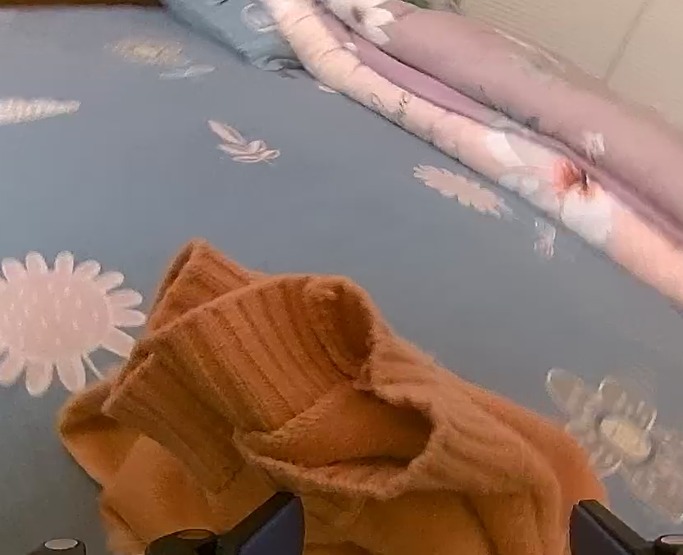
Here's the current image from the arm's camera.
Question: Find the distance between point (3, 225) and the camera. (Unit: centimeters) Digits only.
Answer: 47.1

Question: Find the distance between point (76, 412) and the camera. (Unit: centimeters) Digits only.
Answer: 30.1

Question: Find the distance between point (280, 211) and the camera. (Unit: centimeters) Digits only.
Answer: 60.5

